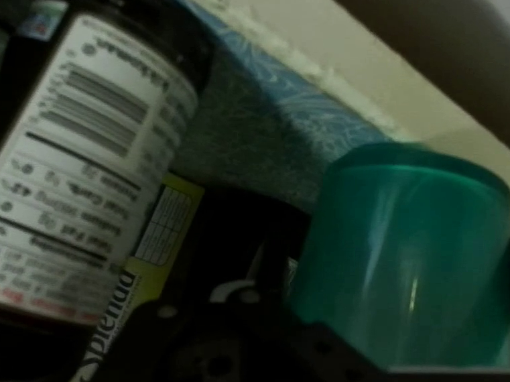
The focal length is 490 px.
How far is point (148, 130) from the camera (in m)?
0.11
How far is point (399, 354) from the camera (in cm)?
13.4
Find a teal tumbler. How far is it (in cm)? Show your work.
Location: (404, 275)
Opposite edges: (301, 257), (508, 254)
Span in pixels = √((508 − 301)² + (257 − 254)²) = 207 px
Physical span ≈ 6.4 cm
Depth = focal length × physical span / span in pixels = 490 × 6.4 / 207 = 15.1 cm
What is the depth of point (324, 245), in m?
0.15
